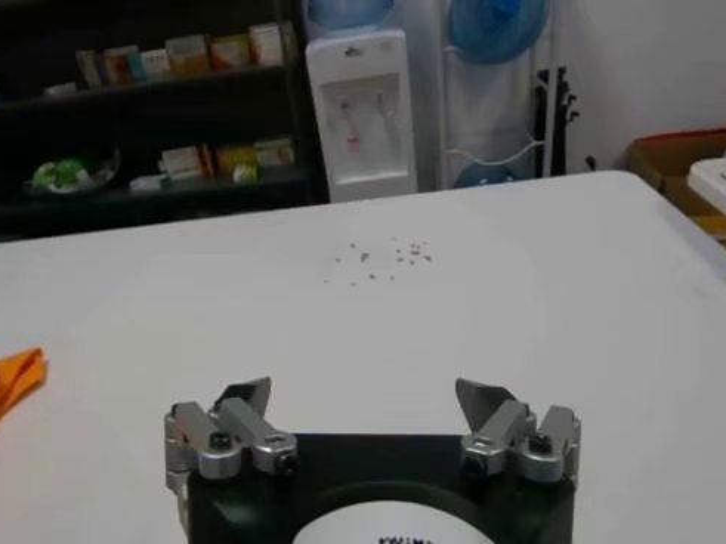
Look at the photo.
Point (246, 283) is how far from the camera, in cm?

51.8 cm

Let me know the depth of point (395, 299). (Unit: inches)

18.1 in

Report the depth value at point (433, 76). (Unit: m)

1.803 m

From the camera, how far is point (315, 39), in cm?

161.4 cm

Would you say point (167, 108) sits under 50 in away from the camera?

No

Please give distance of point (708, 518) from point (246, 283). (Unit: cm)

41.8 cm

